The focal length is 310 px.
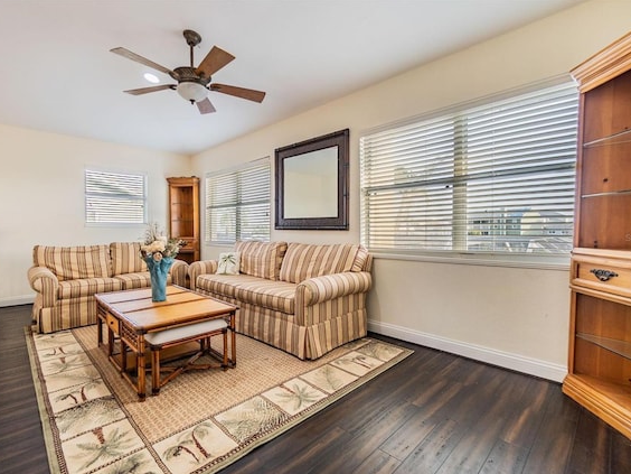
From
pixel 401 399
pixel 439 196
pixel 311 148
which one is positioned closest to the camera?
pixel 401 399

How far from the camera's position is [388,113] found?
324cm

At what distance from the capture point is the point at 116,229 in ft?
17.6

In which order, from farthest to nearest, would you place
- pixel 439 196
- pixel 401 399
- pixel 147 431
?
pixel 439 196
pixel 401 399
pixel 147 431

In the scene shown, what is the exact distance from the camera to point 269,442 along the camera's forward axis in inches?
65.0

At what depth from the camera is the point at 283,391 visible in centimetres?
216

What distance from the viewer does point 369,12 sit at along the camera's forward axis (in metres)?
2.22

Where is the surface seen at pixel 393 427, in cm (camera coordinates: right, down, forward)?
(44, 109, 180)

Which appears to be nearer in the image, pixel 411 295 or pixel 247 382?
pixel 247 382

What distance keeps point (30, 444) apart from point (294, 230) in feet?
10.3

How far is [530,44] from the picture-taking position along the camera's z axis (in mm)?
2411

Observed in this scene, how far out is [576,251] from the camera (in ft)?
6.84

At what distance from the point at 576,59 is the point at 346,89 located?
1.94m

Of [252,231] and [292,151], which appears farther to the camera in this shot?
[252,231]

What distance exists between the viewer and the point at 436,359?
8.94 ft

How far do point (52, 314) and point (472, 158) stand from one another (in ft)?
14.8

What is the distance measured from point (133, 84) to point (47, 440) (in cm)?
311

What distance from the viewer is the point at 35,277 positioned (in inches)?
130

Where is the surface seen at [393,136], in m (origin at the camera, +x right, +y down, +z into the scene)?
(0.80, -1.04, 3.24)

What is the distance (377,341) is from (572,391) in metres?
1.50

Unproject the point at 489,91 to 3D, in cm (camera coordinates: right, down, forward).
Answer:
(143, -120, 261)

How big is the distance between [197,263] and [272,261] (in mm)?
1185
